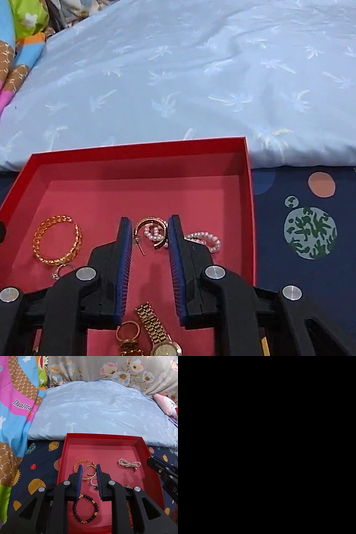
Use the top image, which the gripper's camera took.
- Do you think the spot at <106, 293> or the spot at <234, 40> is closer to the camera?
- The spot at <106, 293>
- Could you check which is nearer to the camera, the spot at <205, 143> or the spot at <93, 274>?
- The spot at <93, 274>
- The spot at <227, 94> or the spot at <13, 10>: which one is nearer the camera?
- The spot at <227, 94>
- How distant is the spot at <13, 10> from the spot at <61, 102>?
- Approximately 55.2 cm
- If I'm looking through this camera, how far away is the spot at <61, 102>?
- Approximately 35.4 cm
